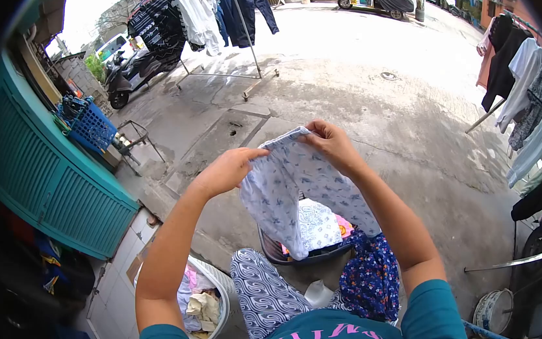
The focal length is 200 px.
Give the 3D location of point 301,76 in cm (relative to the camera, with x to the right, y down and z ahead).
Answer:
(33.2, -103.5, 204.5)

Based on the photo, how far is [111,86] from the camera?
7.586 ft

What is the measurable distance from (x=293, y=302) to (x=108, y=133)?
1844 mm

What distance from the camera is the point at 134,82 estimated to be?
2.888 meters

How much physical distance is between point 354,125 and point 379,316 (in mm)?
1405

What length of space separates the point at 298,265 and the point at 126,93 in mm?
3998

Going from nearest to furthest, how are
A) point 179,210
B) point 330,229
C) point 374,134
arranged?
point 179,210, point 330,229, point 374,134

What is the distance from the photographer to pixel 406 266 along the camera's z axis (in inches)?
9.46

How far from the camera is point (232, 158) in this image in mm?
319

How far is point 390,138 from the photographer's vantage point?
4.314ft

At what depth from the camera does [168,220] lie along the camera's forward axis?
261mm

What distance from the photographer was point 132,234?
4.161ft

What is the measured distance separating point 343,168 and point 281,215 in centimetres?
23.4

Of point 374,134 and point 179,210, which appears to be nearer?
point 179,210

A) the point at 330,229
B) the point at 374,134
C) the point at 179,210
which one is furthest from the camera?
the point at 374,134

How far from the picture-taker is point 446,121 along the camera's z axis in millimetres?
1349

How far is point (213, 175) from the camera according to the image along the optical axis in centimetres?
29.3

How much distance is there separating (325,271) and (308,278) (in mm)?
94

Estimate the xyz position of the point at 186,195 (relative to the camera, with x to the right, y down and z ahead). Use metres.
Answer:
(-0.124, 0.036, 0.272)

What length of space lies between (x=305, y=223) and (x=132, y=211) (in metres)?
1.352

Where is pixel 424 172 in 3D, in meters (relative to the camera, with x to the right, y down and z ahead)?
(1.067, -0.001, 1.098)
